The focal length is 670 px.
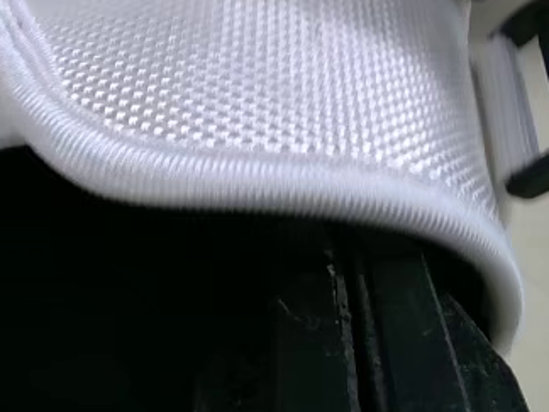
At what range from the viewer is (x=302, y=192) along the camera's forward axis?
0.070 metres

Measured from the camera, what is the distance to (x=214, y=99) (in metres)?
0.077

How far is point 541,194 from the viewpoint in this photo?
0.114 metres

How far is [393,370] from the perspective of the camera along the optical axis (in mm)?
61

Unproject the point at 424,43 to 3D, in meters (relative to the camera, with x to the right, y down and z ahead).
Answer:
(0.022, -0.024, 0.098)

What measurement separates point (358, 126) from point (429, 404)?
0.106 feet

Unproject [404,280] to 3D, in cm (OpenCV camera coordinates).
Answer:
(1.3, 0.8, 6.9)

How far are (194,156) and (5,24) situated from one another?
39mm

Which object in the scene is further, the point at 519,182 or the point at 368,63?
the point at 519,182

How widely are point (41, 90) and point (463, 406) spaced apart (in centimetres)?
5.8

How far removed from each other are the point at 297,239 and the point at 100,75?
1.23 inches

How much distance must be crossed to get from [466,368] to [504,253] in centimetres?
2.1

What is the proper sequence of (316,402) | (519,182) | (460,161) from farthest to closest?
(519,182) → (460,161) → (316,402)

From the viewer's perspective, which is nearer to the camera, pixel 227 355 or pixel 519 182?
pixel 227 355

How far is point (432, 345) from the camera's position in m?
0.064

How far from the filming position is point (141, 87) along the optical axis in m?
0.079

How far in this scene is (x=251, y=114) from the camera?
0.076m

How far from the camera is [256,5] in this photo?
9.0cm

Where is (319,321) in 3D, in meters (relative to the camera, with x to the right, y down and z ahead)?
(0.004, 0.011, 0.066)

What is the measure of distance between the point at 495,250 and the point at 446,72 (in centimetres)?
3.1

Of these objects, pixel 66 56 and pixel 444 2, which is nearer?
pixel 66 56

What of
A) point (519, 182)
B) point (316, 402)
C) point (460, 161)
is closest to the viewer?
point (316, 402)

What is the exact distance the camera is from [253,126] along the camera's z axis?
0.075 m
